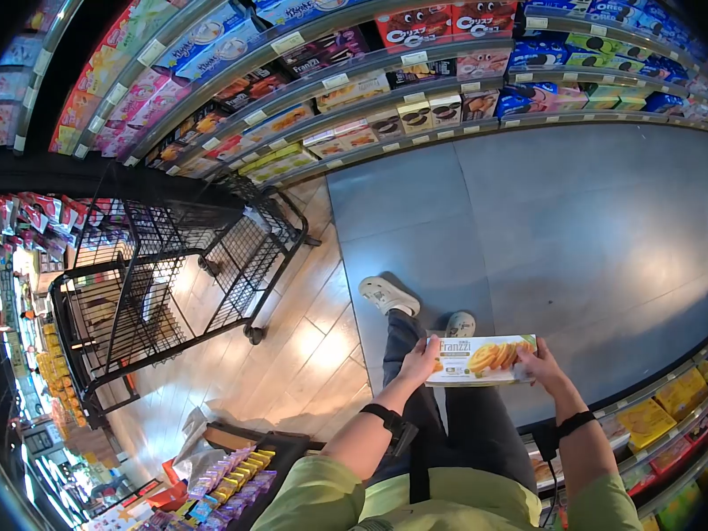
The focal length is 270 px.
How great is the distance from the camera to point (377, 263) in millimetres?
1237

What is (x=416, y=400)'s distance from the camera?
56.4cm

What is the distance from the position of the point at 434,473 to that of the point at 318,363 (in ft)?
3.677

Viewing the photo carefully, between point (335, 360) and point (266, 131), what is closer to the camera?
point (266, 131)

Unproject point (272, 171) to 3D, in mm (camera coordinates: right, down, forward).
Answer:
(-361, -412, 1115)

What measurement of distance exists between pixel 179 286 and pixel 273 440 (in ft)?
4.363

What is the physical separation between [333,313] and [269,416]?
922 millimetres

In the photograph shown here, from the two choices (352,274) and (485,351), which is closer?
(485,351)

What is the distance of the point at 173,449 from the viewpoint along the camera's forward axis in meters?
2.074

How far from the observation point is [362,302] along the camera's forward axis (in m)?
1.249

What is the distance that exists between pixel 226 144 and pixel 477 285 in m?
1.161

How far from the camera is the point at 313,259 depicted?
133.6cm

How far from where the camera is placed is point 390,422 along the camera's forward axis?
0.375m

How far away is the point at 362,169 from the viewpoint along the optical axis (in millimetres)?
1227

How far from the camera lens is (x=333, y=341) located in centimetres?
134.1

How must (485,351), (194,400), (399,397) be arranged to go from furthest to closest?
1. (194,400)
2. (485,351)
3. (399,397)

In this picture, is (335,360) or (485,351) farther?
(335,360)

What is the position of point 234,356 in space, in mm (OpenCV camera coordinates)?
(-771, 581, 1565)

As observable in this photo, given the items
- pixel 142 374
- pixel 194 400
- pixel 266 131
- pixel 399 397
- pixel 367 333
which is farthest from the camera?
pixel 142 374

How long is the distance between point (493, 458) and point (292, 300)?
1211mm

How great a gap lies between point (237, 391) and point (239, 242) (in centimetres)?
111.0

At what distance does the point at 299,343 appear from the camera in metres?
1.413

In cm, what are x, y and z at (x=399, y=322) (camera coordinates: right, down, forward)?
(16.9, 21.5, 100.1)
